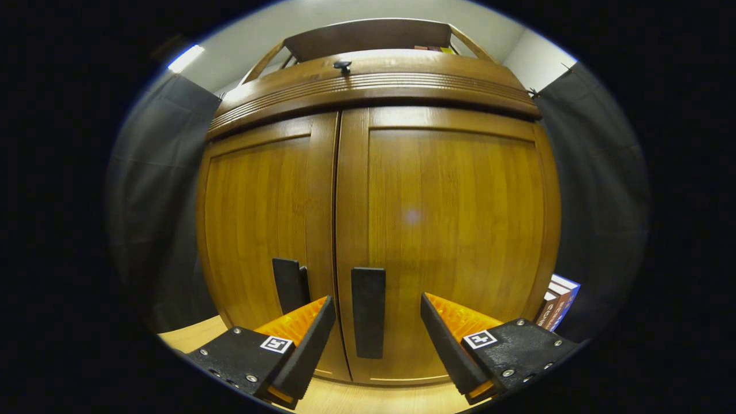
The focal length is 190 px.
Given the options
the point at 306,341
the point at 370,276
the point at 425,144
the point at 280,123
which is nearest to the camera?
the point at 306,341

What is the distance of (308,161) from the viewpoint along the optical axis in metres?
0.204

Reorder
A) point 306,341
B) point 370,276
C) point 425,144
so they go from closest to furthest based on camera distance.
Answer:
point 306,341 < point 370,276 < point 425,144

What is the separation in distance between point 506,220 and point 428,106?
179 mm

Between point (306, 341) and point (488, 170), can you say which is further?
point (488, 170)

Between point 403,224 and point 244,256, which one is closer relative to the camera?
point 403,224

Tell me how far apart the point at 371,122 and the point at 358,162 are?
59 mm

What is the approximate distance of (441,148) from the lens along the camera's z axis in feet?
0.596

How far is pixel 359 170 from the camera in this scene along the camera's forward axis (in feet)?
0.636

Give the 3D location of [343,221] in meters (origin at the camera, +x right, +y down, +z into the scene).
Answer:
(-0.026, 0.017, 0.195)

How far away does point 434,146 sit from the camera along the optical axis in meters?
0.183

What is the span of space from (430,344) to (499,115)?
0.362 metres

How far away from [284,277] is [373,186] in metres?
0.145

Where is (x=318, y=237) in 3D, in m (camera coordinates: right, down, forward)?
(-0.055, 0.038, 0.198)

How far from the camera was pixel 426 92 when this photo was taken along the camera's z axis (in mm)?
176

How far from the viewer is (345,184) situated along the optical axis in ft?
0.643

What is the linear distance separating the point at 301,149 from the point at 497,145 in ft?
0.784

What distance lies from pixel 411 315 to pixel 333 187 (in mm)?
194

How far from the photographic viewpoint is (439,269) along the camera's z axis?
0.587ft

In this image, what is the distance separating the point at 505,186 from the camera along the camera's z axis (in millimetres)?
168

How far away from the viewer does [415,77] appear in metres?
0.182

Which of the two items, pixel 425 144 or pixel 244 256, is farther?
pixel 244 256

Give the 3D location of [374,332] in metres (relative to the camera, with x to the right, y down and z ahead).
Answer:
(0.007, 0.158, 0.160)
